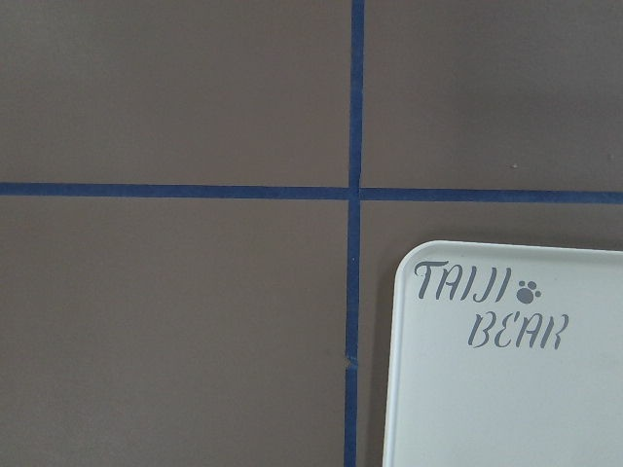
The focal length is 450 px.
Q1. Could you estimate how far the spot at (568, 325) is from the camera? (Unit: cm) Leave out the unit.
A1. 36.8

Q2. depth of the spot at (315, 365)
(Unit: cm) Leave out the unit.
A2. 36.6

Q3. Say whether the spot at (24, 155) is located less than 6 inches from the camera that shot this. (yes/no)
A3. no

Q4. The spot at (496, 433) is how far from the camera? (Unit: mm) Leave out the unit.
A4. 369

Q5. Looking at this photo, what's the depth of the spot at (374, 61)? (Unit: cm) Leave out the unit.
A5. 35.5

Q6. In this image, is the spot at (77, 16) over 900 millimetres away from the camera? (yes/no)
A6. no

